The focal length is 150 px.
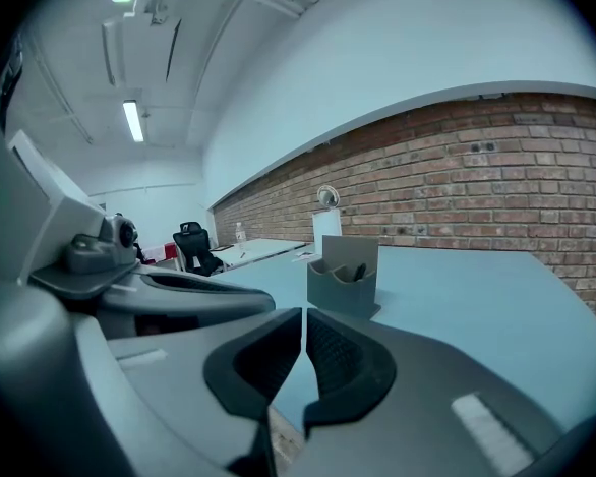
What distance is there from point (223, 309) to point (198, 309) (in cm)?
1.4

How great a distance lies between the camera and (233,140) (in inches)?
65.55

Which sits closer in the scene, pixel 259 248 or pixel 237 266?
pixel 237 266

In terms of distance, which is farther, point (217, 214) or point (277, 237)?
point (217, 214)

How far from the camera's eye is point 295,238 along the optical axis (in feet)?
4.20

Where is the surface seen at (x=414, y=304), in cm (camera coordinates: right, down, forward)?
(25.1, 14.6, 27.0)

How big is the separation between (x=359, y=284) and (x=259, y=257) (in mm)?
778

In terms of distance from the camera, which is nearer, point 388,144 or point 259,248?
point 388,144

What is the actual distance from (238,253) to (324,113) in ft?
3.44

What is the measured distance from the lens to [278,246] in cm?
116.4

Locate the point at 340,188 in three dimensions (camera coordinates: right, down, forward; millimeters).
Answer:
(252, -300, 875)

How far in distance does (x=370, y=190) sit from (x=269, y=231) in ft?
3.62

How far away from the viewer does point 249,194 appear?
5.883 ft

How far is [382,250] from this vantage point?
2.214 ft

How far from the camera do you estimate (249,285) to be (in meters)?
0.52

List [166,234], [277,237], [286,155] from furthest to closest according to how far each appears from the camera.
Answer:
[166,234] → [277,237] → [286,155]

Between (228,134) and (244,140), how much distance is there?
0.64m

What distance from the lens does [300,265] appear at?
64.7cm

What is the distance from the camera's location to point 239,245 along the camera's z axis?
1.08m

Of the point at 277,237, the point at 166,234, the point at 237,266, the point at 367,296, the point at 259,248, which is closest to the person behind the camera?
the point at 367,296

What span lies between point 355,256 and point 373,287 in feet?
0.23

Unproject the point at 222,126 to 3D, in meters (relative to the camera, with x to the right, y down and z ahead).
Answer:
(-1.198, -1.737, 1.950)

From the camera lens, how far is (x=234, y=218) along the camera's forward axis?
2.34m
